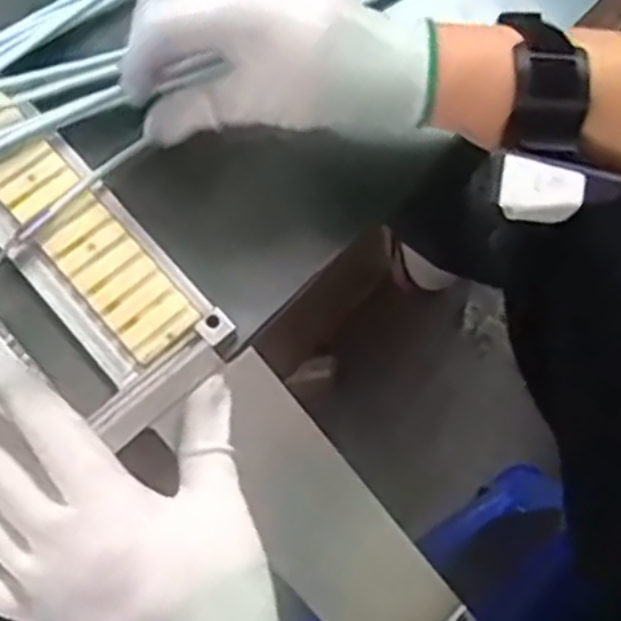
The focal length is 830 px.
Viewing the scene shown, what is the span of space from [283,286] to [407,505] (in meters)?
0.72

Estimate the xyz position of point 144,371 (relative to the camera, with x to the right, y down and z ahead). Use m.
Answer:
(-0.074, 0.026, 0.394)

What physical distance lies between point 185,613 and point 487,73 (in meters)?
0.26

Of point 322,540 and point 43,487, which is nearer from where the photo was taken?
point 43,487

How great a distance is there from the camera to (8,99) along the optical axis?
0.43 meters

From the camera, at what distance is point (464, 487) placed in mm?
1107

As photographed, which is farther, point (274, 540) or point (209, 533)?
point (274, 540)

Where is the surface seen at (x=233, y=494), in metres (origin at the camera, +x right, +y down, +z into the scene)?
(-0.031, 0.077, 0.370)

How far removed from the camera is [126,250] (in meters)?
0.41

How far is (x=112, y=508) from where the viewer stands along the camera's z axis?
351 millimetres

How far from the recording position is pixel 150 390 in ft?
1.26

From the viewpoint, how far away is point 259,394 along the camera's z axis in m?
0.40

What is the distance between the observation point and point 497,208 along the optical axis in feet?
1.18

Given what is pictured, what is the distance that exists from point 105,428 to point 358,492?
0.401 ft

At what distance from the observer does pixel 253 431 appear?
0.40 metres

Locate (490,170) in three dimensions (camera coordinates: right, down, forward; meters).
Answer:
(0.081, -0.063, 0.361)

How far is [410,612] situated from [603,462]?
0.567ft

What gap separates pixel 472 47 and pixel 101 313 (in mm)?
214

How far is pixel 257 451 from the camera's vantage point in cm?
40.1

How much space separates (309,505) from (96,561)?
103 mm
